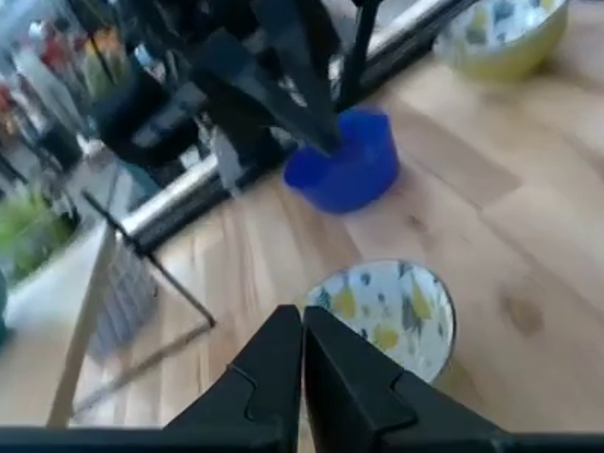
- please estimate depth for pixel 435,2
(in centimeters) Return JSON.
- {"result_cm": 69.3}
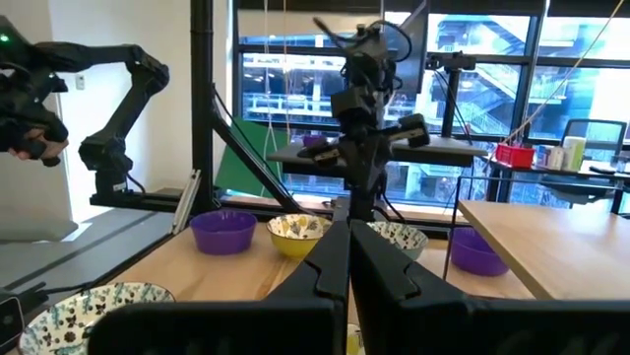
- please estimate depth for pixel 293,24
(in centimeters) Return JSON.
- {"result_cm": 320.5}
